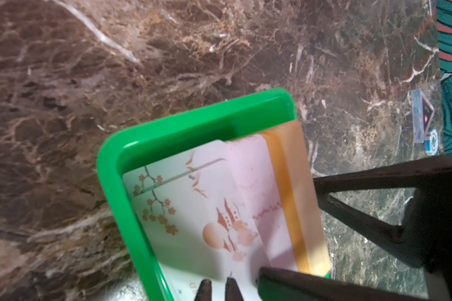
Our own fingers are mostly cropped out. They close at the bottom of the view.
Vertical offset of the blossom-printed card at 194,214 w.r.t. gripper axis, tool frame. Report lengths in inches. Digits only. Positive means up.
+1.2
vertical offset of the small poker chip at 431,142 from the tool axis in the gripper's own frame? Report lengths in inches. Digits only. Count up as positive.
-1.0
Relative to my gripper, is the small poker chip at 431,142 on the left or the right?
right
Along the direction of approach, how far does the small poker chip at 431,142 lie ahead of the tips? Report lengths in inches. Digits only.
9.8
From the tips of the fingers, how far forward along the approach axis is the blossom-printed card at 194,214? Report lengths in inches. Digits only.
0.5
